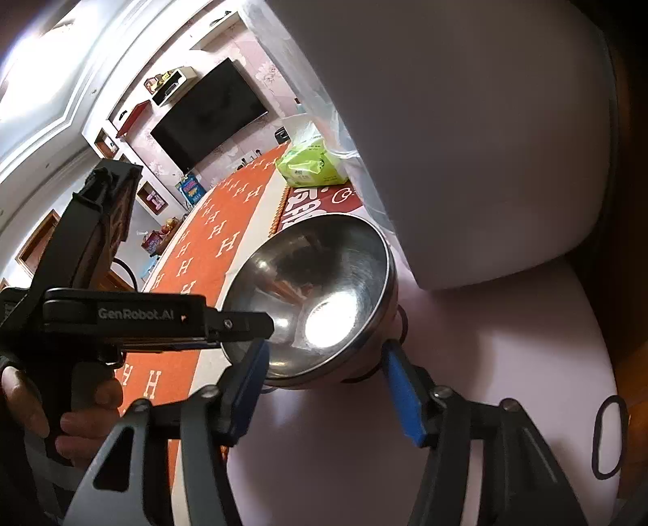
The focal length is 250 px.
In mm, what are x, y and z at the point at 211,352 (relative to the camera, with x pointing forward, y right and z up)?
(253, -130, -85)

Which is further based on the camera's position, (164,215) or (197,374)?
(164,215)

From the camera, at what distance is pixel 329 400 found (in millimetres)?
159

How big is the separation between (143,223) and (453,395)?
341.5 centimetres

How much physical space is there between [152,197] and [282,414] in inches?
118.76

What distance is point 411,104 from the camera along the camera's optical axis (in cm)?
7.1

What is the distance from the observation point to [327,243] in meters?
0.187

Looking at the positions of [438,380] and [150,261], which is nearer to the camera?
[438,380]

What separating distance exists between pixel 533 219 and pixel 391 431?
0.148m

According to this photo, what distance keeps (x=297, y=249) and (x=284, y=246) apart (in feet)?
0.036

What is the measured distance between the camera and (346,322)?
0.171m

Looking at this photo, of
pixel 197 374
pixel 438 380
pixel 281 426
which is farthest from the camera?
pixel 197 374

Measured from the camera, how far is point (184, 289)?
403mm

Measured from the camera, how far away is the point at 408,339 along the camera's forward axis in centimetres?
16.0

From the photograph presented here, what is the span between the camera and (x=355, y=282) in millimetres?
175

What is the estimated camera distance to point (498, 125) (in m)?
0.068

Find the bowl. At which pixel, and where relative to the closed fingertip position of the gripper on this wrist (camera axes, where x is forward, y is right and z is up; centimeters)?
[316, 283], offset (6.3, -0.8, 3.2)

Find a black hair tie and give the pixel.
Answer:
(608,437)

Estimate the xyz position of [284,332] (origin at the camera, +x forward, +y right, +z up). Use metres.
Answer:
(0.182, -0.031, -0.041)
